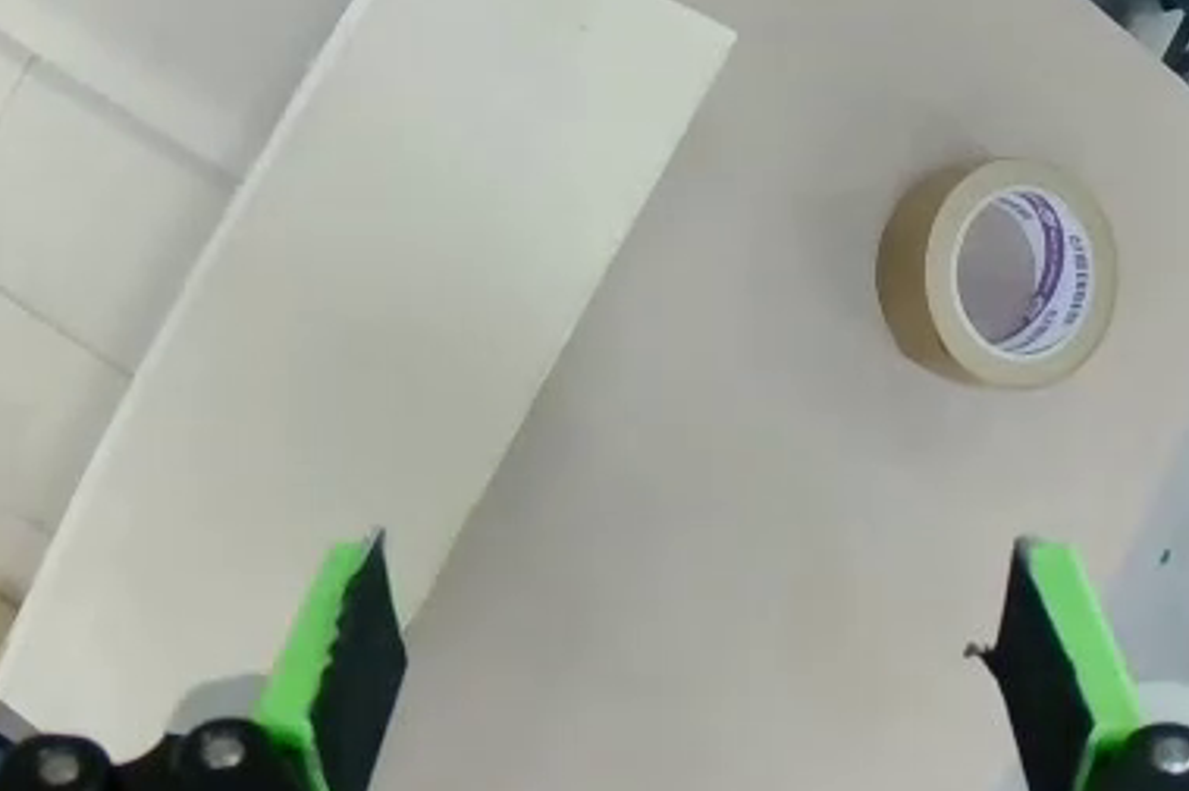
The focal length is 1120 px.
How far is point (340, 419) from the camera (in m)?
0.38
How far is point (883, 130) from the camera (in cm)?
54.0
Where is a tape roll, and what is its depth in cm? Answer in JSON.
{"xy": [1024, 208], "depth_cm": 53.8}
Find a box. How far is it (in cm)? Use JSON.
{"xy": [111, 145], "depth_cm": 45.0}
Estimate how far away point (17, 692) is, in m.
0.34
